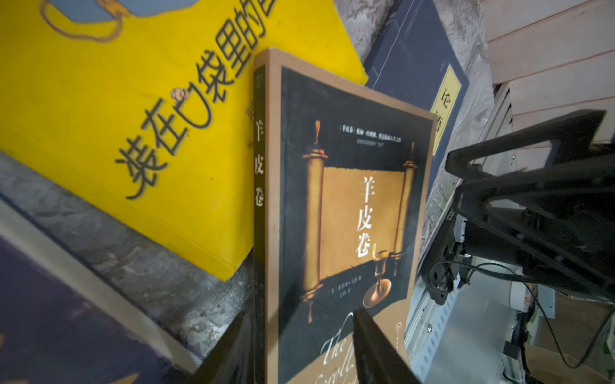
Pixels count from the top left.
[request] Which side of the image, left or right, is nearer to the yellow book @ <127, 82>? Answer in JSON.
[reply] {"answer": "left"}
[request] For the dark book @ <342, 141> to have a larger x coordinate than the yellow book @ <127, 82>, which way must the x-axis increase across the image: right or left? Answer in JSON.
[reply] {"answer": "right"}
[request] Plotting raw top-origin pixel (x, y) centers on a standard y-up chart, which point sits nearer the chart's bottom, the yellow book @ <127, 82> or the dark book @ <342, 141>? Answer in JSON.
[reply] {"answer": "the yellow book"}
[request] Dragging both straight at the camera, does the dark book @ <342, 141> reach it after the yellow book @ <127, 82>? Answer in JSON.
[reply] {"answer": "yes"}
[request] Were both items moved onto the same ray from the camera without changing their distances, which would be the occluded one, the dark book @ <342, 141> or the yellow book @ <127, 82>? Answer in JSON.
[reply] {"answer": "the dark book"}
